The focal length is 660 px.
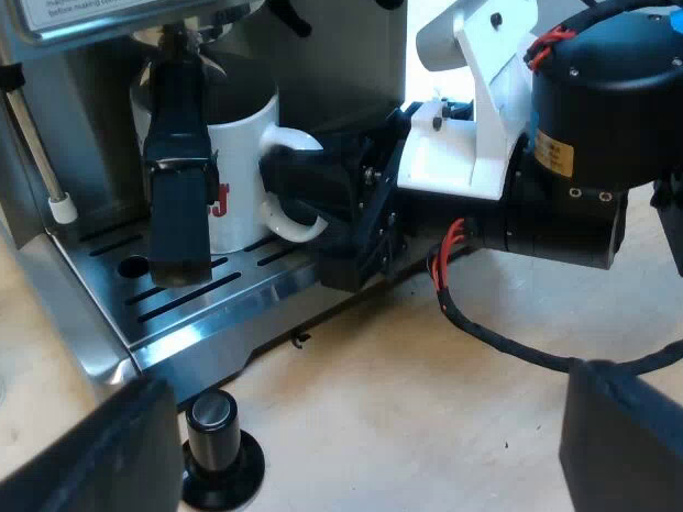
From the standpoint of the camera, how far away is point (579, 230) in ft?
0.971

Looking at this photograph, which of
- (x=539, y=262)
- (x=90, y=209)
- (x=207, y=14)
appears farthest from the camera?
(x=539, y=262)

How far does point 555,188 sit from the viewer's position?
29.0cm

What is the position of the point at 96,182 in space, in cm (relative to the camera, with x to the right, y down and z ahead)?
(-14.7, -4.4, 40.6)

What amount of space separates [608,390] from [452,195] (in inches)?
8.36

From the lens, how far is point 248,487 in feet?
1.164

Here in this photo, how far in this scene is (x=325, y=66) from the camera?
474 millimetres

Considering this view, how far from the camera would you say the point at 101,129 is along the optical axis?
1.269 ft

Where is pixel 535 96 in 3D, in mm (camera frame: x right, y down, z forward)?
(79, -65, 273)

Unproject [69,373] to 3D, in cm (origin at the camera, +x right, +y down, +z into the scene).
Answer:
(-16.4, 7.1, 40.7)

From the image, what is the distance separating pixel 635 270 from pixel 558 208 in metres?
0.251

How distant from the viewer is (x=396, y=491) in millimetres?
368

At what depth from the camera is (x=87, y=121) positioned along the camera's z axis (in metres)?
0.378

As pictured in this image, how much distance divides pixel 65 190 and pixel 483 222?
9.54 inches

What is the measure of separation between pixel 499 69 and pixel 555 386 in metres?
0.224

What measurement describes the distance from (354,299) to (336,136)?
0.143m

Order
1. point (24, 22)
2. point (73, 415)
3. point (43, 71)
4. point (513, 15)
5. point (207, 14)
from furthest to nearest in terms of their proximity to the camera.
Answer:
point (73, 415) > point (43, 71) > point (513, 15) > point (207, 14) > point (24, 22)

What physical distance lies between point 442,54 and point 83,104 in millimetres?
202

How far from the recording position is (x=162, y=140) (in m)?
0.253

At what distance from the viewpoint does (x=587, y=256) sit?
0.301 meters

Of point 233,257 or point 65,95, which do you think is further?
point 233,257

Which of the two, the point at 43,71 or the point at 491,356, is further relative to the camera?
the point at 491,356

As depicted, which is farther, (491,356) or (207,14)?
(491,356)
